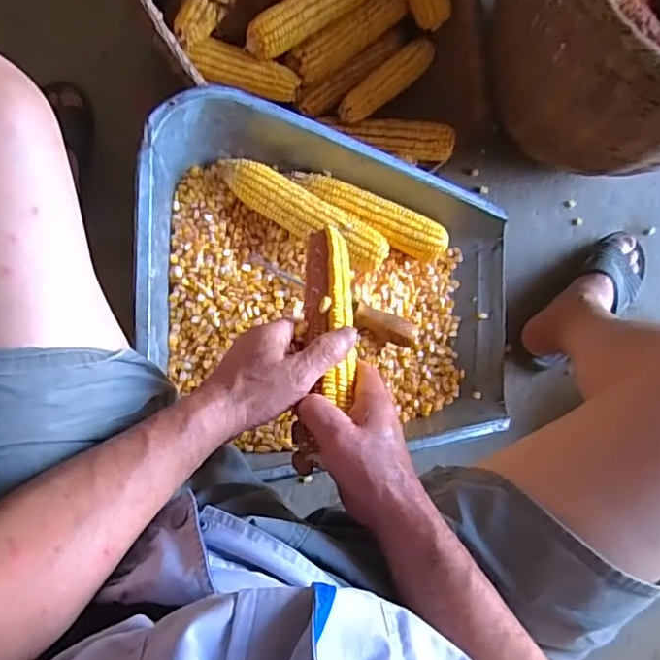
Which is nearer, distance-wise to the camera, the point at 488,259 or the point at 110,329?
the point at 110,329

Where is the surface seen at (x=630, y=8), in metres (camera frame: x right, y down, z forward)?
(0.373, -0.398, 0.806)

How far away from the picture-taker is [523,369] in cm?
90.0

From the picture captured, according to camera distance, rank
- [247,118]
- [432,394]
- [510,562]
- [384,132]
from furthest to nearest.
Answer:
[384,132] → [432,394] → [247,118] → [510,562]

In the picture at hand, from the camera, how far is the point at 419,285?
784 millimetres

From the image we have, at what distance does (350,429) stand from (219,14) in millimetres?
618

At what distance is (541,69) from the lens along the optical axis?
754 mm

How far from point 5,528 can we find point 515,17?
2.648ft

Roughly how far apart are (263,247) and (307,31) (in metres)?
0.299

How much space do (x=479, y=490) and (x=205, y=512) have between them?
0.699ft

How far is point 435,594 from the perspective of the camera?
1.178 ft

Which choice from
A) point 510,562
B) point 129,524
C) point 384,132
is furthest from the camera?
point 384,132

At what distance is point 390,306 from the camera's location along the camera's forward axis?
2.455ft

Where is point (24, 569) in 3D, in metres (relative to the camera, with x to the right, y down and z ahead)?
(-0.164, 0.128, 0.279)

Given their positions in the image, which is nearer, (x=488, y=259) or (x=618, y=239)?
(x=488, y=259)

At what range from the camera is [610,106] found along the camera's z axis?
0.733 m

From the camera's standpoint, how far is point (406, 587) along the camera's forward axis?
37.4 centimetres

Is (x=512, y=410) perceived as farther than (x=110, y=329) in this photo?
Yes

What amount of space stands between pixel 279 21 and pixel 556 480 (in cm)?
65.0

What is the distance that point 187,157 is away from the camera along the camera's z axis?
2.293 feet

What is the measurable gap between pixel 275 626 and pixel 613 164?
792 millimetres

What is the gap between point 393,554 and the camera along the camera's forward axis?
0.382 meters

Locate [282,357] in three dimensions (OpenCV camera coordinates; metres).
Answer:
(-0.036, 0.022, 0.420)
